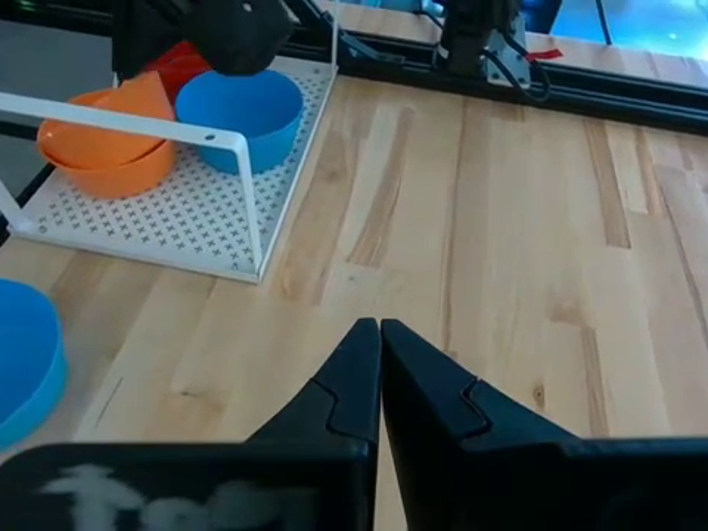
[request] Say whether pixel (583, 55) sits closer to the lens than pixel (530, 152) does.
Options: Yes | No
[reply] No
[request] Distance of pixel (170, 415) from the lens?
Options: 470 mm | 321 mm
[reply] 321 mm
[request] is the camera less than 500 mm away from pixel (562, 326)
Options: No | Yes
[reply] Yes
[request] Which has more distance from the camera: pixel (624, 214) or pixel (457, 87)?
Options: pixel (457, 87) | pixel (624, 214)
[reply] pixel (457, 87)
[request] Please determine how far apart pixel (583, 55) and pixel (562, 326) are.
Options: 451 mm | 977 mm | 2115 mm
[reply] 451 mm
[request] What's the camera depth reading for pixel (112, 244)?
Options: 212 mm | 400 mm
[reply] 400 mm
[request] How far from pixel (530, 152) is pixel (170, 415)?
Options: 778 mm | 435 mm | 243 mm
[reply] 435 mm
